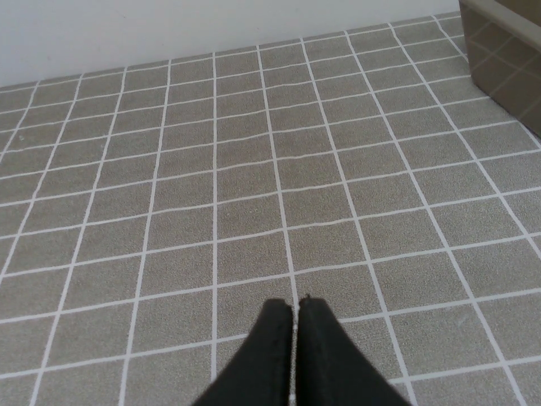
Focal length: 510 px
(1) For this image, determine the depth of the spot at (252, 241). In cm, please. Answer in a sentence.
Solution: The spot at (252, 241) sits 33.3 centimeters from the camera.
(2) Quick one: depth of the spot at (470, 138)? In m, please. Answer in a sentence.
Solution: From the viewpoint of this photo, the spot at (470, 138) is 0.386 meters away.
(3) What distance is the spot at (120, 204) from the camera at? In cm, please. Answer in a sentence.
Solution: The spot at (120, 204) appears at a camera distance of 37.7 centimeters.
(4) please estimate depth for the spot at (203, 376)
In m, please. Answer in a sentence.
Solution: From where the picture was taken, the spot at (203, 376) is about 0.264 meters away.
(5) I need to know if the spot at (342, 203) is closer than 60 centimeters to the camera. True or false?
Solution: True.
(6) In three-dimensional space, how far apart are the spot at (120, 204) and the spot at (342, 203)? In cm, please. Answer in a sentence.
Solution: The Euclidean distance from the spot at (120, 204) to the spot at (342, 203) measures 16.2 centimeters.
